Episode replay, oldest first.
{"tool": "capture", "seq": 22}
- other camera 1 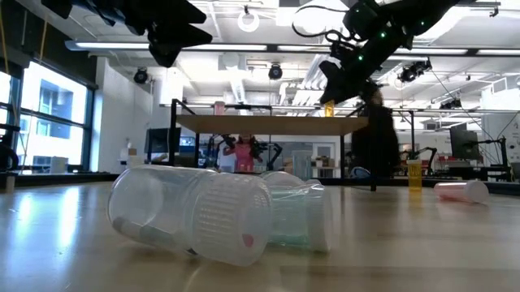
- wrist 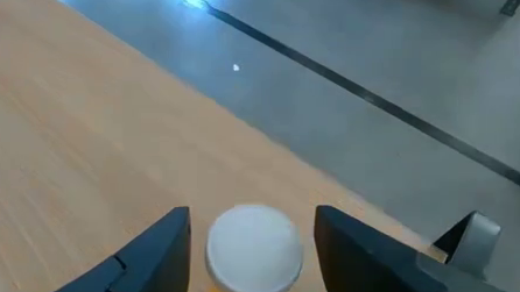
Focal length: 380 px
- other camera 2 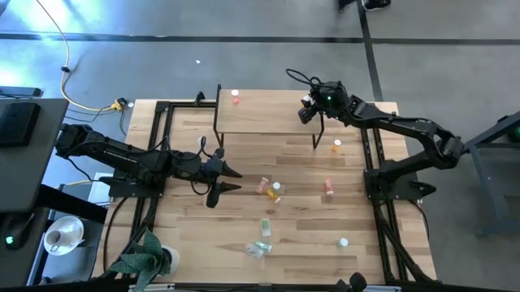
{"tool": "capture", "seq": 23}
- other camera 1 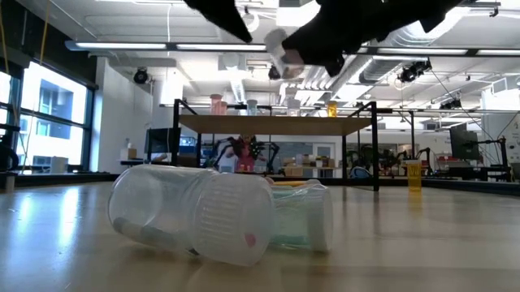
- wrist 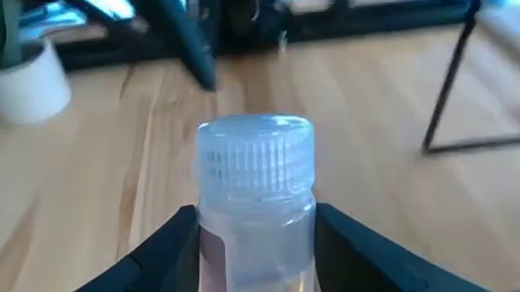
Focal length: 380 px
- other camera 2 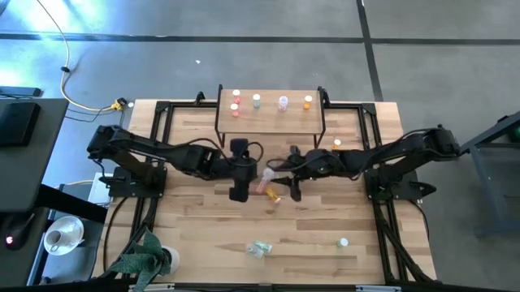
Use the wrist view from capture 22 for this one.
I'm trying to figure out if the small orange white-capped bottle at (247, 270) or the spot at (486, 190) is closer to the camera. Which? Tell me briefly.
It's the small orange white-capped bottle at (247, 270).

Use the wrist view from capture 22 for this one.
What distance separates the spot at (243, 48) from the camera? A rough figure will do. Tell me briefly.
6 ft or so.

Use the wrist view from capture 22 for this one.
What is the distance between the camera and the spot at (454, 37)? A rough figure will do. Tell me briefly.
Around 7 ft.

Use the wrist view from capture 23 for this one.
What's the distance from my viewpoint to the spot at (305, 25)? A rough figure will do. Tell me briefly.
Roughly 2 ft.

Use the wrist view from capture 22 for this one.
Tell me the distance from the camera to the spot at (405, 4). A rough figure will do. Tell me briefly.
7 ft.

